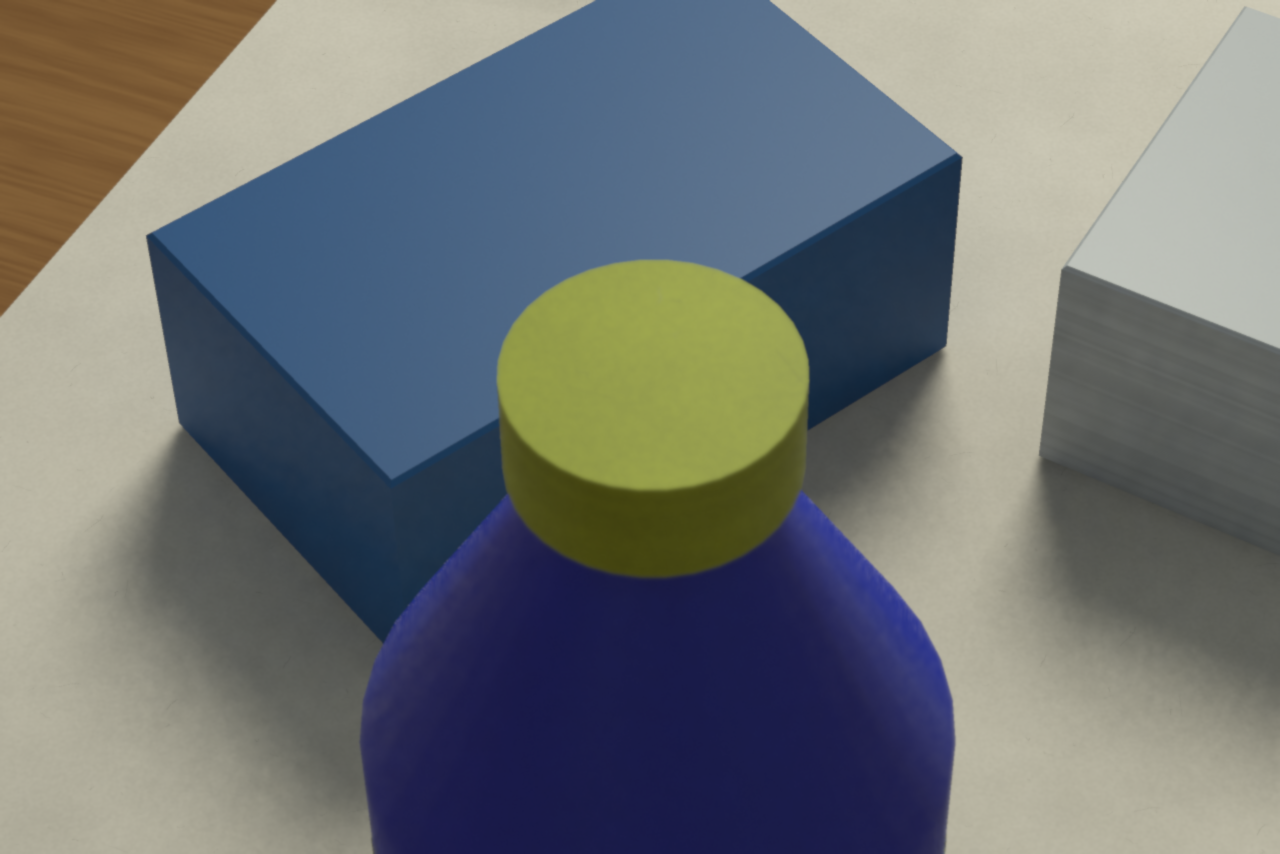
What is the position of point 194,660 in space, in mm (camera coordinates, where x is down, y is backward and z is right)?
(38, -525, -72)

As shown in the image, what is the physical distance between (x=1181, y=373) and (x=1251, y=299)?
17mm

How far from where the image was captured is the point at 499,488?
506 millimetres

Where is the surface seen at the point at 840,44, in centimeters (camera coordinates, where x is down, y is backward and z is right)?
(-7.3, -62.1, 3.8)

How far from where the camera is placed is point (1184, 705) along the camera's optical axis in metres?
0.516

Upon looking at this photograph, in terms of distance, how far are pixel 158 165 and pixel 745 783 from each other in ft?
0.993

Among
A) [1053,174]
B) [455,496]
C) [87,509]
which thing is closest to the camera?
[455,496]

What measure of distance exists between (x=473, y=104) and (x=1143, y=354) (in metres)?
0.118

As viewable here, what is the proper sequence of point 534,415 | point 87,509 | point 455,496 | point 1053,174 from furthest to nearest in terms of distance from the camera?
point 1053,174 > point 87,509 > point 455,496 > point 534,415

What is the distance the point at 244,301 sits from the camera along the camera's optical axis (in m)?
0.512

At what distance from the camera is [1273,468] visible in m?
0.522

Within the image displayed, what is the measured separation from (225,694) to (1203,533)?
0.163 m

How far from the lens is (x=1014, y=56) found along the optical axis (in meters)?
0.618

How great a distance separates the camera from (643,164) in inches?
20.94

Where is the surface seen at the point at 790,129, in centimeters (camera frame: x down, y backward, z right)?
(-4.9, -53.7, 2.5)

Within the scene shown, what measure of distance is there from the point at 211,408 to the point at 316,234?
38 millimetres

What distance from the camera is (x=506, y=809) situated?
33.2cm

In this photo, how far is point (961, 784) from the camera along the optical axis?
507 mm

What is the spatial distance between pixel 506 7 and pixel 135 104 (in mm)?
1078

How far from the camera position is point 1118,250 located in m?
0.518

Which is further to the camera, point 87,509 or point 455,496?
point 87,509

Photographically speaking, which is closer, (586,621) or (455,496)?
(586,621)
